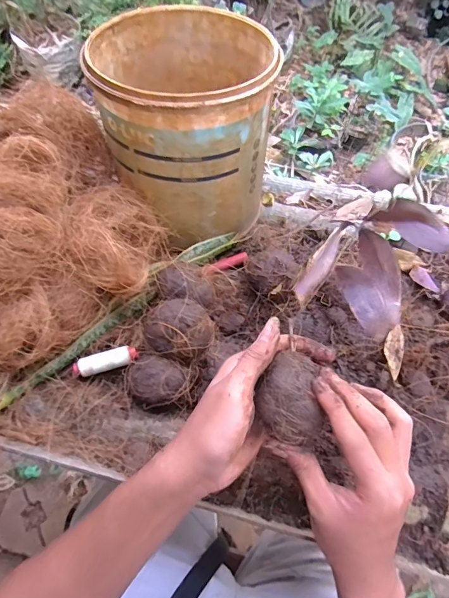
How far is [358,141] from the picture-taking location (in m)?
2.02

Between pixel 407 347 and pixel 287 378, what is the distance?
0.657 feet

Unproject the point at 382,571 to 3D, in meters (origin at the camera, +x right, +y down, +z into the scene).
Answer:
(0.104, 0.178, 0.255)

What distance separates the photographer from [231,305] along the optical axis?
16.79 inches

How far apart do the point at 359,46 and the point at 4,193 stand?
241.4 cm

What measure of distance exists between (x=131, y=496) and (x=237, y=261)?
272 mm

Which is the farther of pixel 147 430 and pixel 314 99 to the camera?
pixel 314 99

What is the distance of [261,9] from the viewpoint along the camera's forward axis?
234.6 cm

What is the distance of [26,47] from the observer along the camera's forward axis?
2.17m

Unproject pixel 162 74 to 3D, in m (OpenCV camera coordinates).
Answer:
(-0.072, -0.263, 0.462)

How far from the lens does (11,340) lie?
0.34 metres

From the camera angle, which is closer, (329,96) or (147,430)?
(147,430)

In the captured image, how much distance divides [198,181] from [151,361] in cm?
18.1

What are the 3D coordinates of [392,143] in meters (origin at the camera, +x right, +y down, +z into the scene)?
(0.790, -0.731, 1.836)

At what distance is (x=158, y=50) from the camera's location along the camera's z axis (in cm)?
44.4

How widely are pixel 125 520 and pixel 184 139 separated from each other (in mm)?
306

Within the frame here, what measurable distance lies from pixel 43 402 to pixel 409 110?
221.8 centimetres

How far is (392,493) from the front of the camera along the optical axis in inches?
9.53

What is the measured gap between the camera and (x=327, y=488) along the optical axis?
0.27 metres

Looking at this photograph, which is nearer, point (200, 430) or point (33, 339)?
point (200, 430)

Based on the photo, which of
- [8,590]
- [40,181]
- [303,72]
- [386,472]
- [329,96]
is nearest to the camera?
[386,472]

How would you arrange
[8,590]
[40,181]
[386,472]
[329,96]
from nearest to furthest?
[386,472] < [8,590] < [40,181] < [329,96]

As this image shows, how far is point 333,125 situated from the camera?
184.2 centimetres
